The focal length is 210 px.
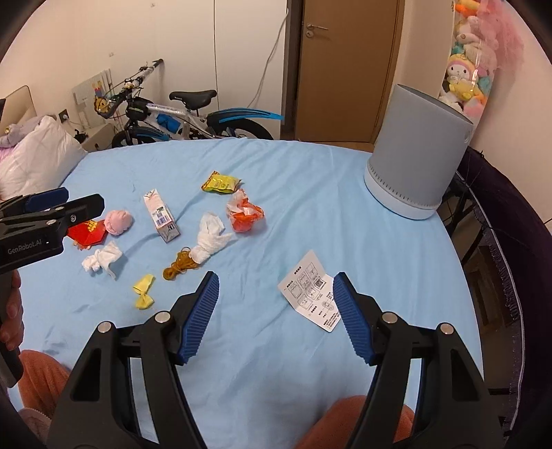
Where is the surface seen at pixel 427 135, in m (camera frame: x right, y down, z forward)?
(0.307, -0.173, 0.321)

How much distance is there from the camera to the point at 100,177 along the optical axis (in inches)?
22.15

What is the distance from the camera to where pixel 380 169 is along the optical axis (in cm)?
46.6

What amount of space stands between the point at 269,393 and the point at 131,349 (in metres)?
0.26

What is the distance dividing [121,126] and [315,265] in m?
1.66

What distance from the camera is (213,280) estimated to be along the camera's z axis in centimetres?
11.0

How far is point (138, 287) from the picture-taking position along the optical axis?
1.048 feet

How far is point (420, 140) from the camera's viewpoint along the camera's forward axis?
13.32 inches

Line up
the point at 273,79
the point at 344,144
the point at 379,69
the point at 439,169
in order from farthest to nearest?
the point at 344,144 → the point at 379,69 → the point at 273,79 → the point at 439,169

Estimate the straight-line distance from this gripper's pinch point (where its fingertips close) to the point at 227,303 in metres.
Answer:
0.23

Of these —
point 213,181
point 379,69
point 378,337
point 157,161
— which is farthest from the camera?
point 379,69

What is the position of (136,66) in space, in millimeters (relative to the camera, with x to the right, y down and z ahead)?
(-897, -1000, 867)

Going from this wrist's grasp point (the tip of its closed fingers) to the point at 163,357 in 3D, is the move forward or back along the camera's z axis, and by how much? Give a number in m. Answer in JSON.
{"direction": "back", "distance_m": 0.073}

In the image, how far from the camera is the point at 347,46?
1094 mm

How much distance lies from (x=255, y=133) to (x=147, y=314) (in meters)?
0.98

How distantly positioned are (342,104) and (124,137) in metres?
1.65

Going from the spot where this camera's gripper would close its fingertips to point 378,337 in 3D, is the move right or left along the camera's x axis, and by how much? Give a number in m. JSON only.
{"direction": "right", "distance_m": 0.041}

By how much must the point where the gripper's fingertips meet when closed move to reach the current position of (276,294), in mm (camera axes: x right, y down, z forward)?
(0, 82, 209)

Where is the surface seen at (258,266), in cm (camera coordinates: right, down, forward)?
(-3.0, 7.8, 37.1)

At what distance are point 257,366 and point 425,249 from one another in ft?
1.40

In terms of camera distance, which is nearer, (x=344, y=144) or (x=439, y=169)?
(x=439, y=169)

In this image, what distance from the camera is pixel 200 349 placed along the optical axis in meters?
0.27

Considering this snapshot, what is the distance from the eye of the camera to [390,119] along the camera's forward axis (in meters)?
0.40

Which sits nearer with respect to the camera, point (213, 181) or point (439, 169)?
point (439, 169)

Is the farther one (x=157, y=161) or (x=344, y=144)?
(x=344, y=144)

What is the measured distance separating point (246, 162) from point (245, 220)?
0.27m

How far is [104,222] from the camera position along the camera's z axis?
37.4cm
